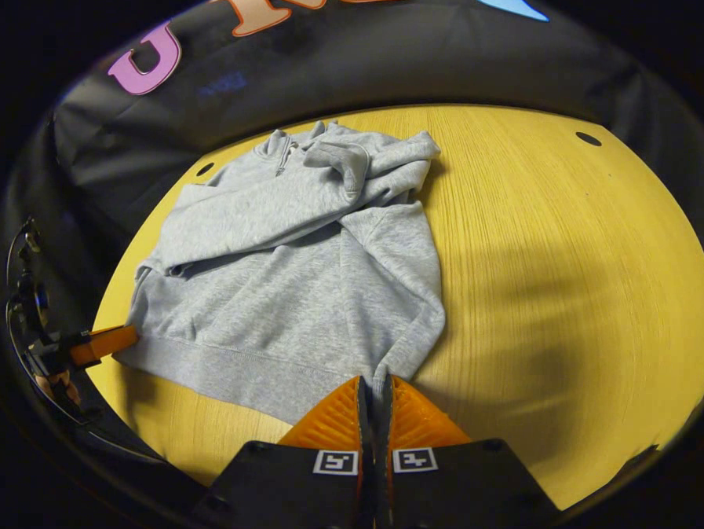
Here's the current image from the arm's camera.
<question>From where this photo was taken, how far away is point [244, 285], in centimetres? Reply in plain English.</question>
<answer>Point [244, 285] has a depth from the camera of 23.0 centimetres.</answer>
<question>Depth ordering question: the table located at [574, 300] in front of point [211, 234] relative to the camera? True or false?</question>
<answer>true</answer>
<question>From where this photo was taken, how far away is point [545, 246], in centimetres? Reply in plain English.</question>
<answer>The camera sees point [545, 246] at a depth of 18.1 centimetres.</answer>
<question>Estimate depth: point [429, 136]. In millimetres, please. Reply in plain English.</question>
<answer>Relative to the camera, point [429, 136] sits at a depth of 243 millimetres.</answer>
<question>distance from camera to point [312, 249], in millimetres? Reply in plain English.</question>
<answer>The depth of point [312, 249] is 234 millimetres.</answer>
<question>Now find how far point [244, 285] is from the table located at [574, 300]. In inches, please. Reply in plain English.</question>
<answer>A string stretched from the table located at [574, 300] to point [244, 285] would measure 11.8 inches.</answer>
